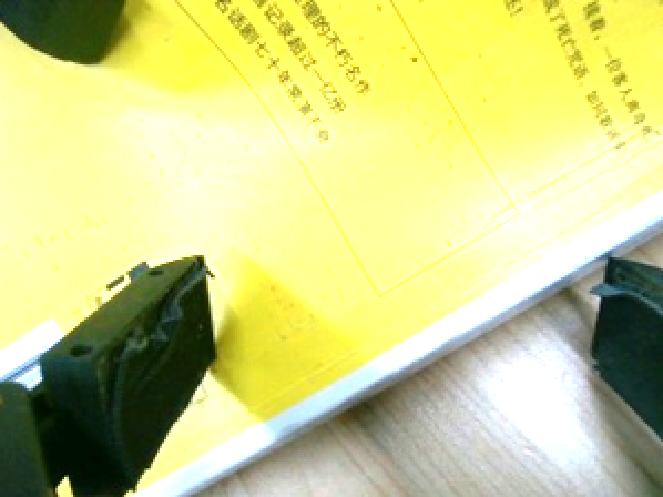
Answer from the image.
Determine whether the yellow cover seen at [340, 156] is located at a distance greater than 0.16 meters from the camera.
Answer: Nope.
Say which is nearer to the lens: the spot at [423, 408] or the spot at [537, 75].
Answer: spot at [537, 75]
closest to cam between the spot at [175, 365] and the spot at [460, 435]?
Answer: spot at [175, 365]
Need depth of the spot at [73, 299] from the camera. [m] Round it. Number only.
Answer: 0.10
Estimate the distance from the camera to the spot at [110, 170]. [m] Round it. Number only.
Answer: 0.10
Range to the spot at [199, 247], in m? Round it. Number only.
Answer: 0.10
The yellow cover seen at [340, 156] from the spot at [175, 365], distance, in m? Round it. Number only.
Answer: 0.05
